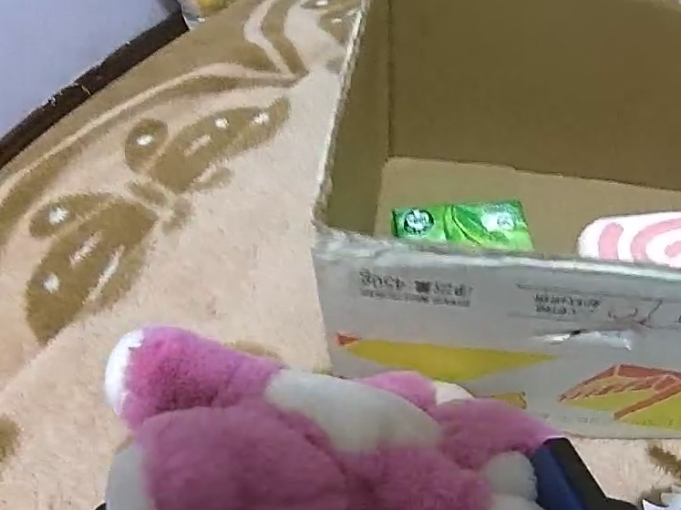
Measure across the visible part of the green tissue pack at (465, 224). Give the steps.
True size ≈ 5.2 cm
Opposite edges: (393, 224), (526, 224)
Apparent size = 526 - 393 = 133 px
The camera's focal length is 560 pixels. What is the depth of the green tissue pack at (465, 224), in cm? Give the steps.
Depth = focal length · true size / apparent size = 560 · 5.2 / 133 = 21.9 cm
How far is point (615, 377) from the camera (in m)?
0.152
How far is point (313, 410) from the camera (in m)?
0.092
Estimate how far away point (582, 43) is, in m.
0.206
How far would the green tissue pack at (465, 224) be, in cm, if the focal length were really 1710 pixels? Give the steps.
Depth = focal length · true size / apparent size = 1710 · 5.2 / 133 = 66.9 cm
